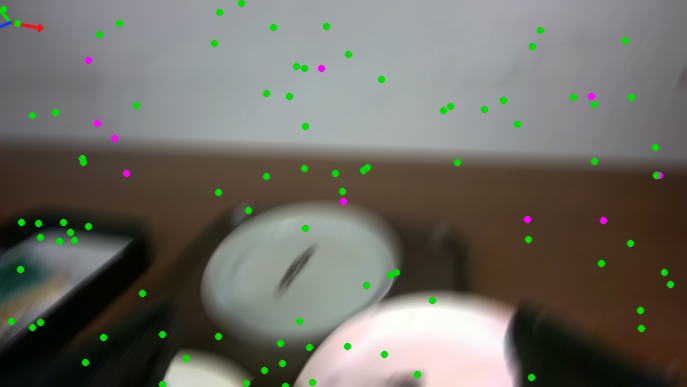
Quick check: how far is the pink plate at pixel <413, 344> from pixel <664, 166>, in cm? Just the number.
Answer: 55.9
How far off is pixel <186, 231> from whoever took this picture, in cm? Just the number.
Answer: 44.6
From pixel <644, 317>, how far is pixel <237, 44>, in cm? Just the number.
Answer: 64.8
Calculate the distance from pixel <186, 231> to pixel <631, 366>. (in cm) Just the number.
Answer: 45.9
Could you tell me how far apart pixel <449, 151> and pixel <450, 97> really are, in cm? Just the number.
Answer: 9.5
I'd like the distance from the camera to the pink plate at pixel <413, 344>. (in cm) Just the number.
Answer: 27.9
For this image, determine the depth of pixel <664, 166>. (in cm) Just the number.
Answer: 55.2
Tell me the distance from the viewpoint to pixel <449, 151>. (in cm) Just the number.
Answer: 61.6
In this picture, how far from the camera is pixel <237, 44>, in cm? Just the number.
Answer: 60.2
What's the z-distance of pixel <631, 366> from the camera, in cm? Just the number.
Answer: 6.2
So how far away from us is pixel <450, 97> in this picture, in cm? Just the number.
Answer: 57.3
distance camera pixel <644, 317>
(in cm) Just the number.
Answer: 29.8
